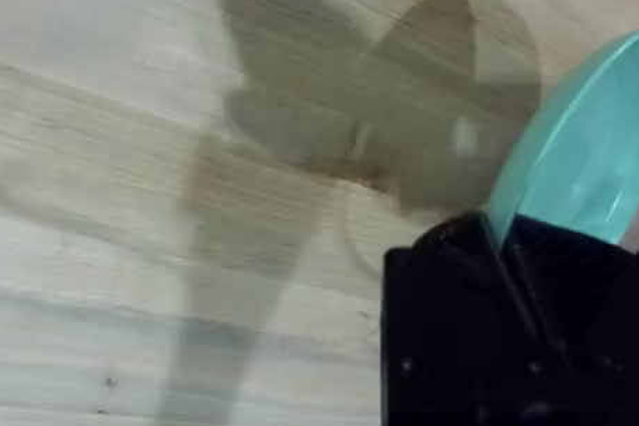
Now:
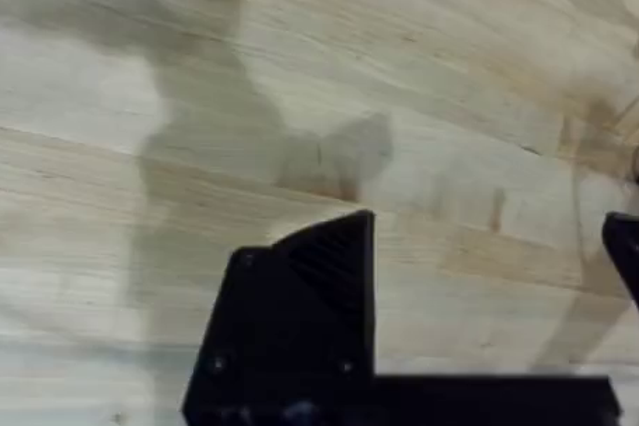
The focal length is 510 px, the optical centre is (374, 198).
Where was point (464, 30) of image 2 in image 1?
[538, 15]
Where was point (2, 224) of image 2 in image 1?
[2, 172]
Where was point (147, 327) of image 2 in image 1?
[147, 295]
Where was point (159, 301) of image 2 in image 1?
[162, 271]
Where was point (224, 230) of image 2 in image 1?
[239, 206]
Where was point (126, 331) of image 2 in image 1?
[125, 297]
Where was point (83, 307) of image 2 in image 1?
[82, 268]
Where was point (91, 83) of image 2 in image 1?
[112, 29]
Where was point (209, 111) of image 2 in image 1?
[239, 75]
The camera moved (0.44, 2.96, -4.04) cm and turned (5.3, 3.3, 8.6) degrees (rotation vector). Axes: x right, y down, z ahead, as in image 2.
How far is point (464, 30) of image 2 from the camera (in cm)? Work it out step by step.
Same point in image 1: (538, 15)
Lens distortion: small
Corrected for the turn = (538, 15) rotated by (-5.3, -3.3, -8.6) degrees = (478, 50)
Shift in y = 50 - 30 = 20 px
Pixels from centre = 50 - 198 = -148 px
Depth = (focal length * move down - pixels from centre * move ahead) / shift = (510 * 2.96 - (-148) * (-4.04)) / 20 = (1509.6 - 597.92) / 20 = 911.68 / 20 = 45.6 cm
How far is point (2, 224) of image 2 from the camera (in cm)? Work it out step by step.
Same point in image 1: (2, 172)
Lens distortion: small
Corrected for the turn = (2, 172) rotated by (-5.3, -3.3, -8.6) degrees = (-43, 280)
Shift in y = 280 - 224 = 56 px
Pixels from centre = 280 - 198 = 82 px
Depth = (focal length * move down - pixels from centre * move ahead) / shift = (510 * 2.96 - 82 * (-4.04)) / 56 = (1509.6 - (-331.28)) / 56 = 1840.88 / 56 = 32.9 cm
